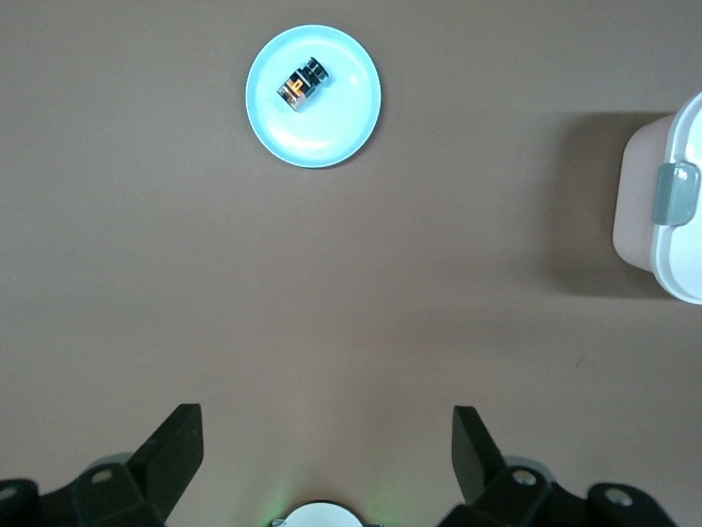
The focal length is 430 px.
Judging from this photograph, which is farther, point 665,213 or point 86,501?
point 665,213

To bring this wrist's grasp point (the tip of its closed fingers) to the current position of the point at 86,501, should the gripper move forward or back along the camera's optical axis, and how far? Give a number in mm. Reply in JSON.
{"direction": "back", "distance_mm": 69}

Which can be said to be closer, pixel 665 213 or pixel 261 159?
pixel 665 213

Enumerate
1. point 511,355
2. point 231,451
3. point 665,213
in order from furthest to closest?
1. point 231,451
2. point 511,355
3. point 665,213

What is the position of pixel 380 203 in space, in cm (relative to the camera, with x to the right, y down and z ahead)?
(3.7, -9.3, 61.5)

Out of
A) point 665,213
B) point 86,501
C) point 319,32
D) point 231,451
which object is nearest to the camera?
point 86,501

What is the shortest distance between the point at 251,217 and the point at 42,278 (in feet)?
1.149

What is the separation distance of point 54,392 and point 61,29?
55.6 centimetres

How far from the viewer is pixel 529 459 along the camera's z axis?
67.5 cm

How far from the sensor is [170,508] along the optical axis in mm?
128

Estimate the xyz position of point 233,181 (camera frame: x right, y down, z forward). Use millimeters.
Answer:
(-177, -126, 620)

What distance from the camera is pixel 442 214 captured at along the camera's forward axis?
61.4 cm

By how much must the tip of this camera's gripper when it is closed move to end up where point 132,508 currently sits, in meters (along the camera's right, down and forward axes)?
(-0.035, -0.013, -0.078)

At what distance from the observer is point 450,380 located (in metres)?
0.657

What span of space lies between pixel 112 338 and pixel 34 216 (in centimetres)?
21.8

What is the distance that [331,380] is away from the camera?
66.6cm

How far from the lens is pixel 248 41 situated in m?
0.586

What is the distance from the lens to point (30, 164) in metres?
0.629

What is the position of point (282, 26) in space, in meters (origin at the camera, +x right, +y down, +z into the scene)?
(-0.099, -0.332, 0.581)

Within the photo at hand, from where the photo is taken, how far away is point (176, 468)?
128mm

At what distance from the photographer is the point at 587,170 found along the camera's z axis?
593mm

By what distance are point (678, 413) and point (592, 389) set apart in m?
0.137

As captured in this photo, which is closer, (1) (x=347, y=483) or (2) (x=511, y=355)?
(2) (x=511, y=355)

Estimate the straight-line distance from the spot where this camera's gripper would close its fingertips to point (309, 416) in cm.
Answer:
54.7

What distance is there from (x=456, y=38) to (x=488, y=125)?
0.123m

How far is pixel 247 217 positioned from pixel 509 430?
52.3cm

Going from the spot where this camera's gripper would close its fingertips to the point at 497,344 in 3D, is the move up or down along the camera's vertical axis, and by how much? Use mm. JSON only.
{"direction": "down", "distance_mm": 53}
